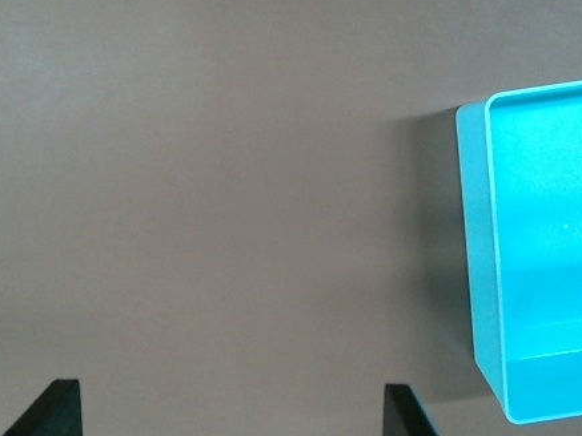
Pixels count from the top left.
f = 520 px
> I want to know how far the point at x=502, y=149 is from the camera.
22.2in
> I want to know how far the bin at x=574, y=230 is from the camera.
23.0in
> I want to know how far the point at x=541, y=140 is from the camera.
22.2in
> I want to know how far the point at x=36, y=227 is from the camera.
21.9in
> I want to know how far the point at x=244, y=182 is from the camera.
21.9in
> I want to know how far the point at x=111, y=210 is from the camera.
21.9in
